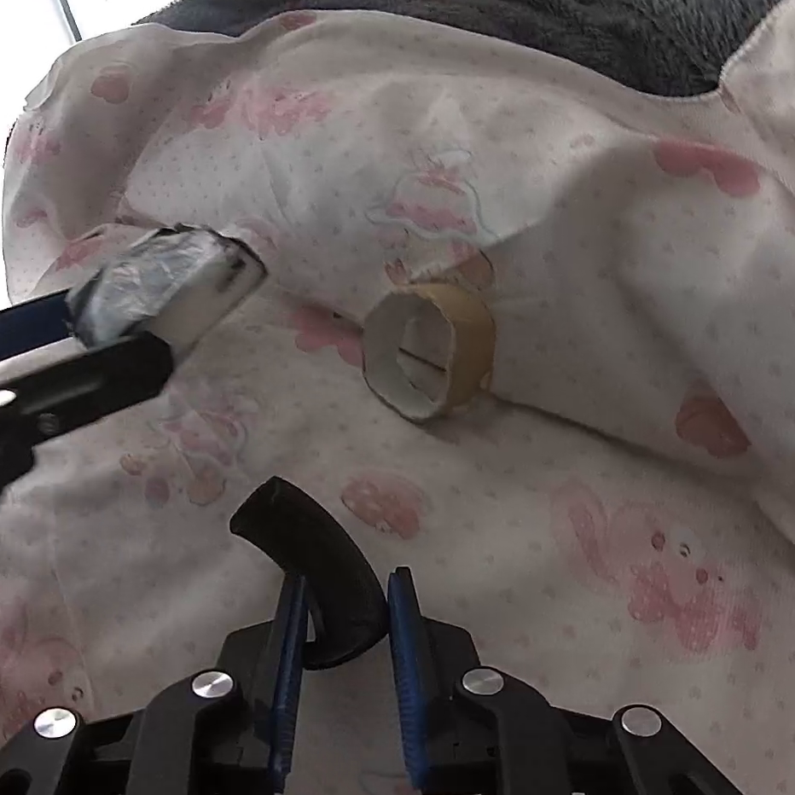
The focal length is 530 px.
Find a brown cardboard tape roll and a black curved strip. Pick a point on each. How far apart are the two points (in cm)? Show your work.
Brown cardboard tape roll: at (468, 320), depth ~ 16.2 cm
Black curved strip: at (279, 517), depth ~ 13.0 cm
Gap in the image plane ~ 8.1 cm
Depth gap = 16.2 - 13.0 = 3.2 cm
Straight-line distance = sqrt(gap in the image plane**2 + depth gap**2) = sqrt(8.1**2 + 3.2**2) = 8.7 cm
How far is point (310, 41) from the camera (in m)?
0.24
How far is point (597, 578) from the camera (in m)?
0.14
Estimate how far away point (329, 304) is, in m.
0.23
